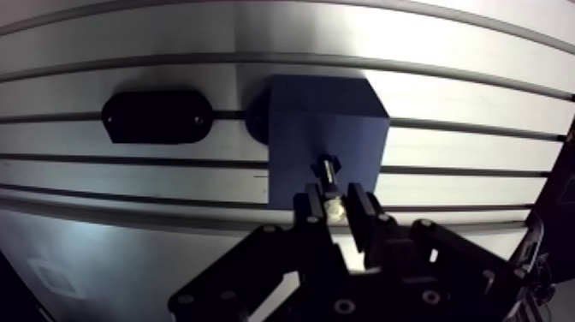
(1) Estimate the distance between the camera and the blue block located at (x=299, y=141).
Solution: The depth is 203 millimeters.
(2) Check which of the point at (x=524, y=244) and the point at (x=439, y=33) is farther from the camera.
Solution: Looks like the point at (x=524, y=244).
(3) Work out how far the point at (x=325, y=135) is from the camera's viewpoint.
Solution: The camera is 200 millimeters from the point at (x=325, y=135).
